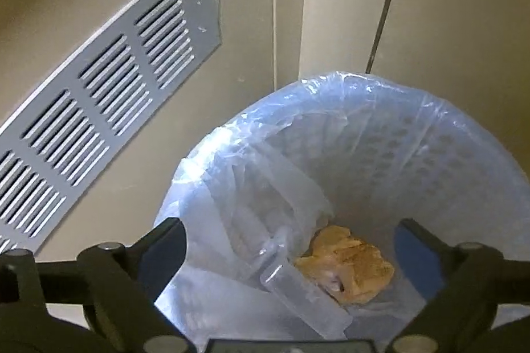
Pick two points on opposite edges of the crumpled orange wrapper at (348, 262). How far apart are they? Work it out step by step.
Actual span: about 6.2 cm
Opposite edges: (325, 292), (366, 241)
Apparent span = sqrt((366 - 325)^2 + (292 - 241)^2) = 65 px
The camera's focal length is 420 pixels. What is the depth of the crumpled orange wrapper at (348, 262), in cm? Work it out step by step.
Distance = focal length * actual span / apparent span = 420 * 6.2 / 65 = 40.1 cm
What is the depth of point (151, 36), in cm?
20.3
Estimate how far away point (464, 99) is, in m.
0.315
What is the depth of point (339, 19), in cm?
34.0
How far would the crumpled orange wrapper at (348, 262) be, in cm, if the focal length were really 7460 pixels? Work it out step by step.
Distance = focal length * actual span / apparent span = 7460 * 6.2 / 65 = 711.6 cm
